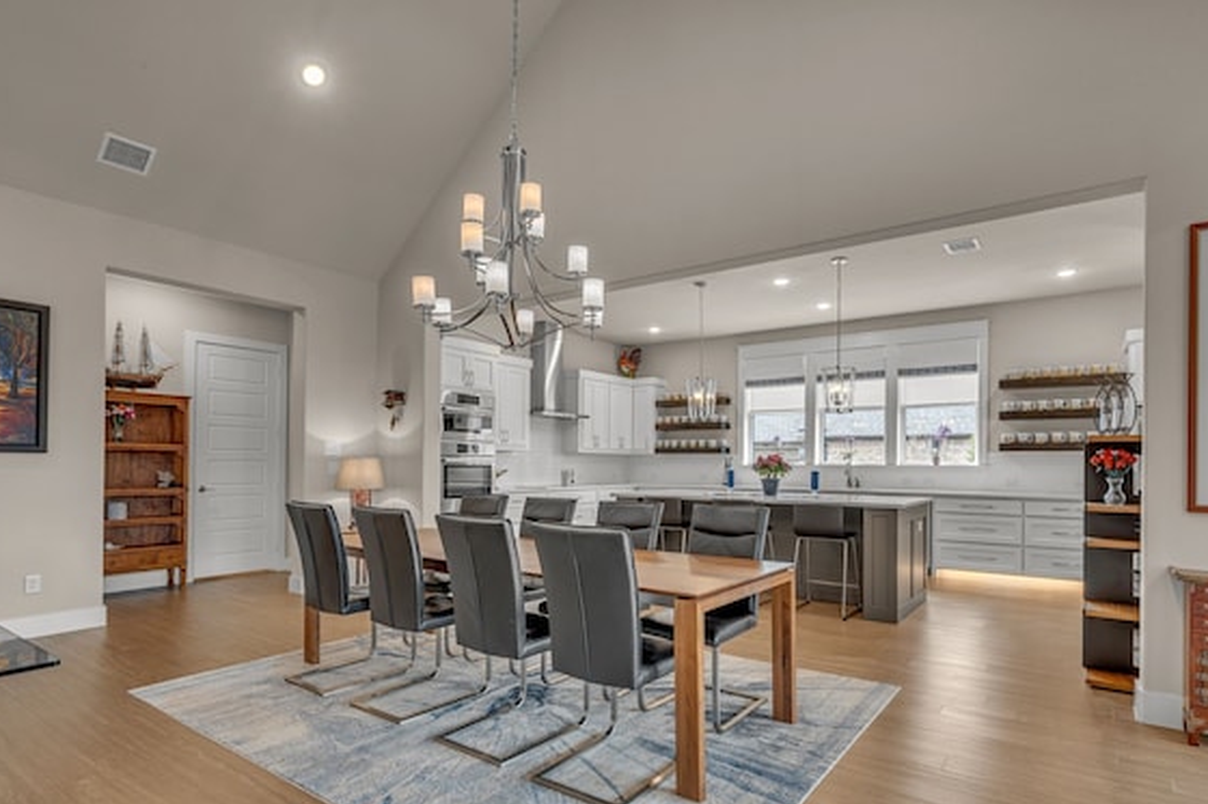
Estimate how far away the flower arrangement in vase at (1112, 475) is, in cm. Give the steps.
Endpoints: (1113, 447), (1113, 505)
Real size ~ 30.1 cm
Size in pixels = 505 - 447 = 58 px
Focal length ~ 690 px
Distance from the camera = focal length * real size / size in pixels = 690 * 30.1 / 58 = 358.1 cm
